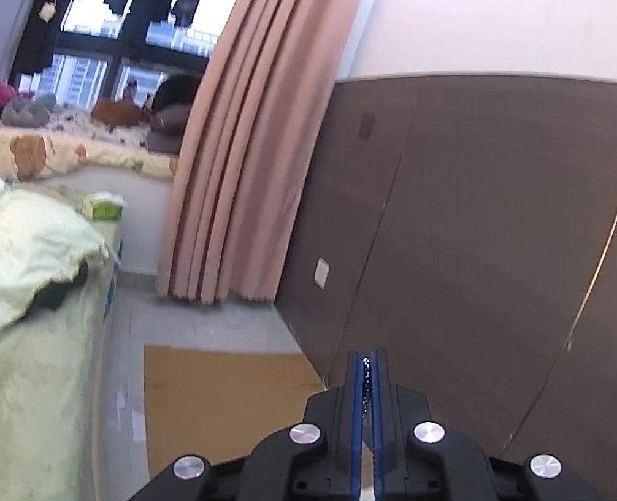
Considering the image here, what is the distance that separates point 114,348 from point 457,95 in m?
1.47

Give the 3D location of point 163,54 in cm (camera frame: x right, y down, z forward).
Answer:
(-104.0, -132.5, 220.4)

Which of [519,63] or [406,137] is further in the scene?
[406,137]

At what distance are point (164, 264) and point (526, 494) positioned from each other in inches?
68.77

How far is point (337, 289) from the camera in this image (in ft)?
4.71

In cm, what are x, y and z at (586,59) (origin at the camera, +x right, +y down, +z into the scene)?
(62.4, -46.3, 61.8)

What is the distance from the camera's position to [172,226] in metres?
1.60

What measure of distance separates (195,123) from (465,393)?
139.9cm

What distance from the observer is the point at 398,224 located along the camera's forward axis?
115.8 cm

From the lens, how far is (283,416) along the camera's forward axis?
3.932 feet

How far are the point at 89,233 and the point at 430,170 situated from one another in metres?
0.94

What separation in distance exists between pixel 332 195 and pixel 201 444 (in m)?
1.09

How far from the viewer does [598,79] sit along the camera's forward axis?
573mm

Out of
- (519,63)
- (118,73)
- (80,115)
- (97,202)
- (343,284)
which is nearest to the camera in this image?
(519,63)

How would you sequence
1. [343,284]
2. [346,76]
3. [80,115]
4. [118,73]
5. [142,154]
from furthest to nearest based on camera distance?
[118,73], [80,115], [346,76], [142,154], [343,284]

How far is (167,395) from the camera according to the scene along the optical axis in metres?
1.14

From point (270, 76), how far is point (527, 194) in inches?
47.14

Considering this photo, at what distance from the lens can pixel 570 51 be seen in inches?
25.94

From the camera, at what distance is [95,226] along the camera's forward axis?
1131 mm

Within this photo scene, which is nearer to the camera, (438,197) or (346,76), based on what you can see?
(438,197)

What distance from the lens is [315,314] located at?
1.57 meters

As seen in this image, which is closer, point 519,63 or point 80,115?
point 519,63

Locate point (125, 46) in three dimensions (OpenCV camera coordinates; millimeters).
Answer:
(-1312, -1380, 2097)
